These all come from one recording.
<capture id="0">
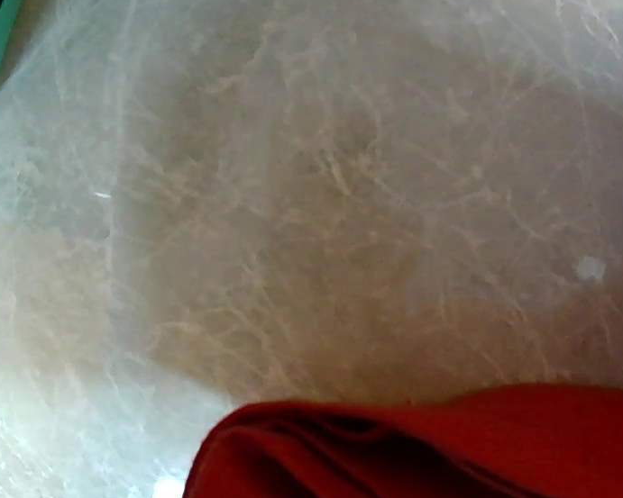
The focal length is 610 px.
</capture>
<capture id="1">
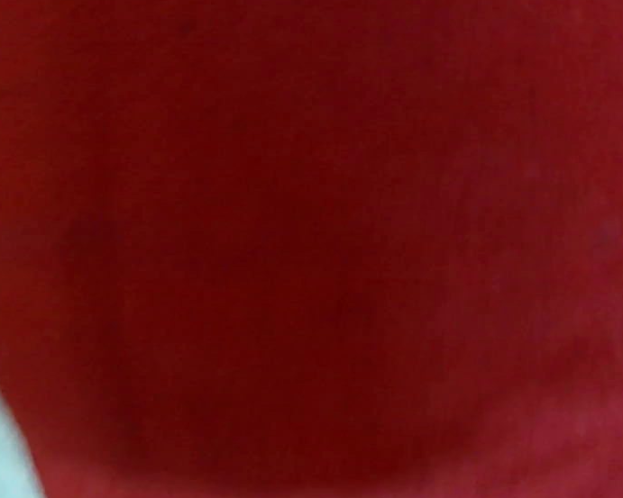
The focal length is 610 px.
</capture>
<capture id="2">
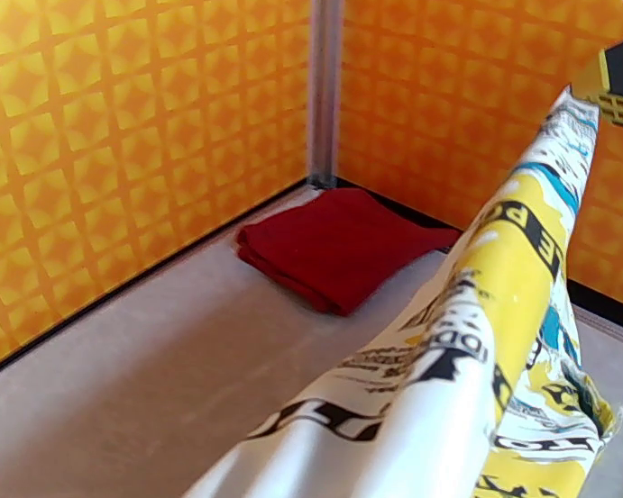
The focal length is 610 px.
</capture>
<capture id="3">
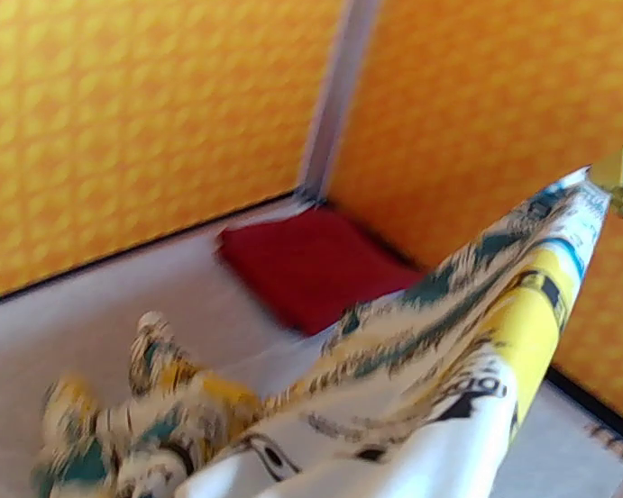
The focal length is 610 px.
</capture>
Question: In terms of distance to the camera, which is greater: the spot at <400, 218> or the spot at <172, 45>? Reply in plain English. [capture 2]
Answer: Probably the spot at <400, 218>.

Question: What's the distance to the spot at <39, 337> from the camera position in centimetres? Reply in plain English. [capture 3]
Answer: I'd estimate 69.3 cm.

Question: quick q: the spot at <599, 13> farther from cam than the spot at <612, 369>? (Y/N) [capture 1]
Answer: N.

